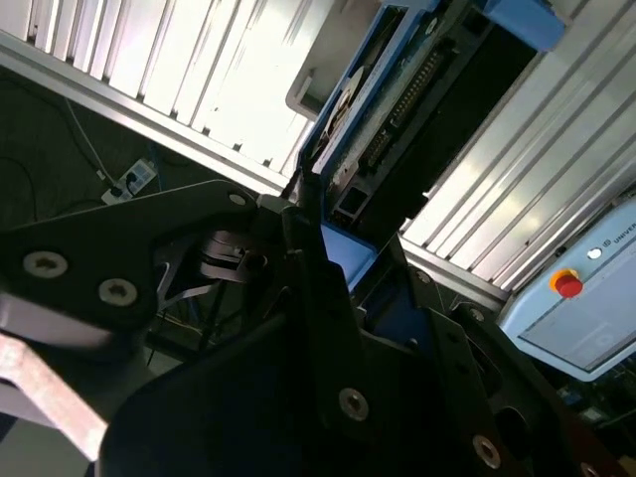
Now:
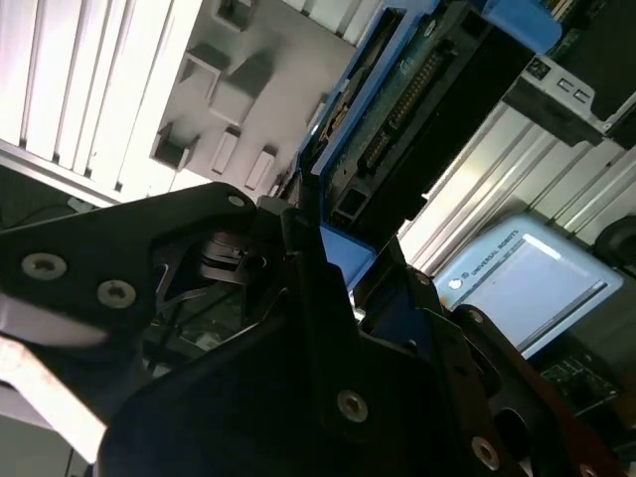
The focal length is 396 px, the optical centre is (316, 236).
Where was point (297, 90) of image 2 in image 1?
hidden
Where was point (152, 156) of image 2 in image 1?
[299, 103]
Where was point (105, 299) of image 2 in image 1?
on the gripper
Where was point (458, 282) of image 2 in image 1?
[597, 251]
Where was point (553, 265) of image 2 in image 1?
out of view
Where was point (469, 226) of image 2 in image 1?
[608, 191]
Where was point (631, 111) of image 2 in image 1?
out of view
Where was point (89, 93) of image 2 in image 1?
[225, 38]
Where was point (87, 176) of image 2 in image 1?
[204, 134]
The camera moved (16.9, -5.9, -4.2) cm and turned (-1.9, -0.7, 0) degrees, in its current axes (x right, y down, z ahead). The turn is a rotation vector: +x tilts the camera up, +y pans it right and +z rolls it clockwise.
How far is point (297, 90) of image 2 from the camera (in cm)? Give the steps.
In image 1: hidden, so can't triangulate
Estimated depth: about 43.1 cm
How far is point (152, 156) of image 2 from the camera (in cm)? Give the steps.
In image 1: (299, 103)
Lens distortion: small
Corrected for the turn = (299, 103) rotated by (1.9, 0.7, 0) degrees = (304, 88)
Disparity in x = 304 - 152 = 152 px
Pixels from centre = 304 - 316 = -12 px
Depth = (focal length * move right - pixels from centre * move ahead) / disparity = (396 * 16.9 - (-12) * (-4.2)) / 152 = (6692.4 - 50.4) / 152 = 6642 / 152 = 43.7 cm
